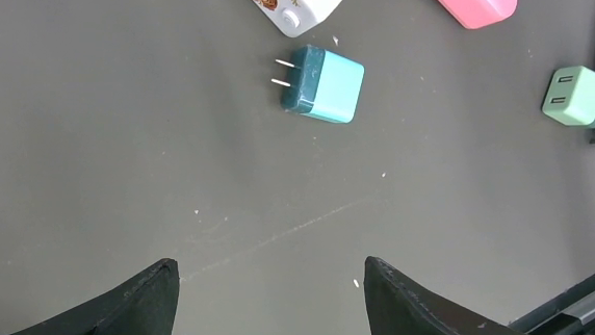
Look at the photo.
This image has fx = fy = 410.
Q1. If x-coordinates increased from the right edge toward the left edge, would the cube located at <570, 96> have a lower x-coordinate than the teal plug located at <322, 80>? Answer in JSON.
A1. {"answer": "yes"}

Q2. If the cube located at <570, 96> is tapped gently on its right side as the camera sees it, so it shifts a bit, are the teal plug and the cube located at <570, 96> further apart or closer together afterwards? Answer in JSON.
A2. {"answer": "closer together"}

